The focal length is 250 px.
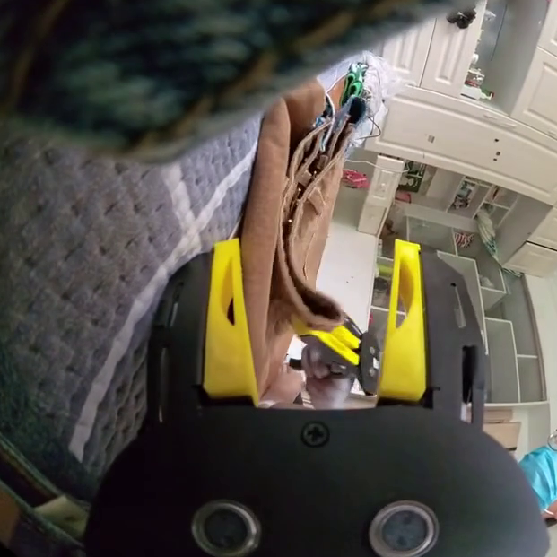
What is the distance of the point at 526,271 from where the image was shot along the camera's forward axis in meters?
2.46

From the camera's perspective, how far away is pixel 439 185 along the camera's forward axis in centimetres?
292.0

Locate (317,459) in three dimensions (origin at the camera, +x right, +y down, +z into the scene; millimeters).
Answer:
(7, 40, 48)

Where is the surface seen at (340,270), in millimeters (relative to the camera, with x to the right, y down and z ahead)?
(687, -84, 2756)

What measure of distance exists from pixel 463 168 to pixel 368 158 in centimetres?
94.5

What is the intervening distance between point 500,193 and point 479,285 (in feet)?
4.18

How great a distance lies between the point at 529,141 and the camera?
1259 mm

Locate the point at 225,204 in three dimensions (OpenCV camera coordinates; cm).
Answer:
(-4.9, -6.6, 22.2)

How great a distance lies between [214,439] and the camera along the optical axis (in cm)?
5.3

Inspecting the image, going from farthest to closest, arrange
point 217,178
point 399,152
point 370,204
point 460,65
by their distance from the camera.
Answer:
point 370,204 > point 399,152 > point 460,65 > point 217,178

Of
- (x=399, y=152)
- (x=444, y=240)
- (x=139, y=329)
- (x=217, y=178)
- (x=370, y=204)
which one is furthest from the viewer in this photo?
(x=444, y=240)

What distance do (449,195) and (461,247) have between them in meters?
0.90

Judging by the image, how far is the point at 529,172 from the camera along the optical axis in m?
1.47

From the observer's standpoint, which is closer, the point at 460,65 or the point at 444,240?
the point at 460,65

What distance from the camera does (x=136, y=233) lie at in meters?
0.13

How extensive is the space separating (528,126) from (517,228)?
153.9 centimetres

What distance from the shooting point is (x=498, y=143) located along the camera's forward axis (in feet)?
4.70

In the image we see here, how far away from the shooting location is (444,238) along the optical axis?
3259 millimetres

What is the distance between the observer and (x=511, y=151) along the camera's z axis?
1.42m

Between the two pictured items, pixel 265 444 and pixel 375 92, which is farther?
pixel 375 92

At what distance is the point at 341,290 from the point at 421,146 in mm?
1639

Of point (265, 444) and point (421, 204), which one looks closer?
point (265, 444)

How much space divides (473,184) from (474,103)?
1570 mm
